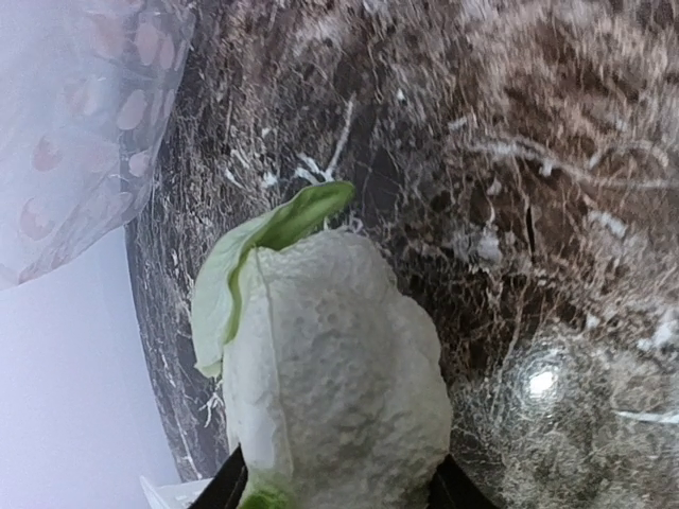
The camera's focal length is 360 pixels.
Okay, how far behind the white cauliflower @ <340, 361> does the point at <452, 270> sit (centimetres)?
7.4 centimetres
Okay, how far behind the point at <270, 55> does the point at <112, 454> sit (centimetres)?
24.6 centimetres
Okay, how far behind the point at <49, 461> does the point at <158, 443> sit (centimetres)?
13.8 centimetres
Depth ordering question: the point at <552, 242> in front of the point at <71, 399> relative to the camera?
yes
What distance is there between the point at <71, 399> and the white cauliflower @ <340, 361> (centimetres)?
53.6 centimetres
